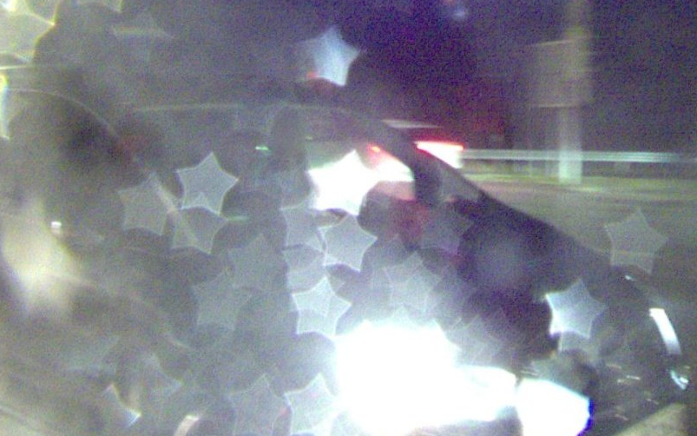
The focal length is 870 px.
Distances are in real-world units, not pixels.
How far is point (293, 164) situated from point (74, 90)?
117 cm

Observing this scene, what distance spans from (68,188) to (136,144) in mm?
1156

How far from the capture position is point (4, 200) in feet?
15.5

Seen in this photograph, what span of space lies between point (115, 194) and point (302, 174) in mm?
1940

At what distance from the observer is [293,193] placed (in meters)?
4.66

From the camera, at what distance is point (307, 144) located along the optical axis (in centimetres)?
457

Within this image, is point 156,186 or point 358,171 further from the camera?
point 156,186

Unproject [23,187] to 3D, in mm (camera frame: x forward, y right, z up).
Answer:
(5485, -2010, 199)

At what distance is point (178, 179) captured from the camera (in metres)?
5.05

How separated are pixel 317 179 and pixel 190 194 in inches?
30.5

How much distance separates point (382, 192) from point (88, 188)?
2436 millimetres

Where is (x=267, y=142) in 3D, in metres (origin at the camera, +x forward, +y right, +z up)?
(4.68, -0.44, 0.40)

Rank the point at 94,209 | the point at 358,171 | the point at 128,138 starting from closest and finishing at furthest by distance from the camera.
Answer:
the point at 358,171 → the point at 128,138 → the point at 94,209

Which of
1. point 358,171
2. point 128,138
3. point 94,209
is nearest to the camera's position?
point 358,171

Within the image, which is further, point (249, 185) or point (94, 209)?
point (94, 209)

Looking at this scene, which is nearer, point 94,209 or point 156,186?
point 156,186

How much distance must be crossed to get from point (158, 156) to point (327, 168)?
110cm

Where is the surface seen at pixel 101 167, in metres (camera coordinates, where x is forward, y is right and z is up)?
(6.04, -1.69, 0.35)

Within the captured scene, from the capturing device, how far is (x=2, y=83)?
381 cm

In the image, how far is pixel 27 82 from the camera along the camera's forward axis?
4.08m

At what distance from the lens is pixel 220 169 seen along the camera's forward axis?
467 centimetres

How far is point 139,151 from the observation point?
16.6 feet

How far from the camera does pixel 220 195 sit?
445cm
